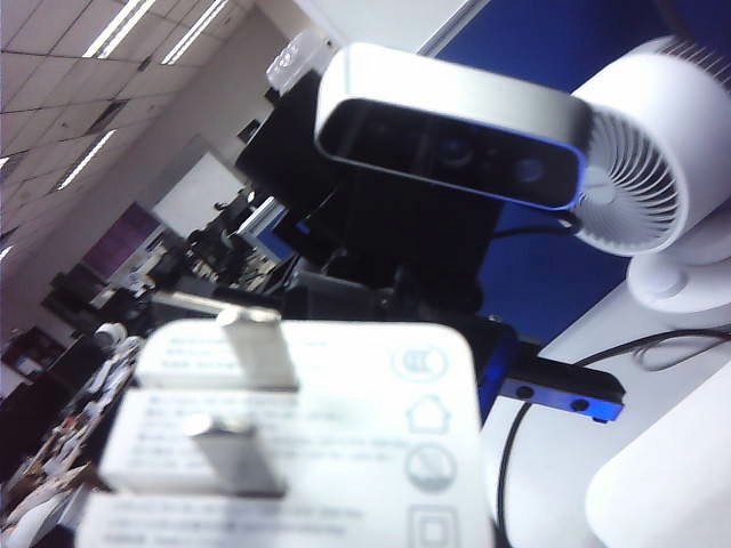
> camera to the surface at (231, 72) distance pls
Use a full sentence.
The photo places the surface at (231, 72) at a depth of 230.3 inches.
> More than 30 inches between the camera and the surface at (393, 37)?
yes
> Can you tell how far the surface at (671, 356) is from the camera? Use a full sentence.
The surface at (671, 356) appears at a camera distance of 22.5 inches.
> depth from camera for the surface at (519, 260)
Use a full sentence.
Measured from the camera, the surface at (519, 260) is 28.0 inches away.
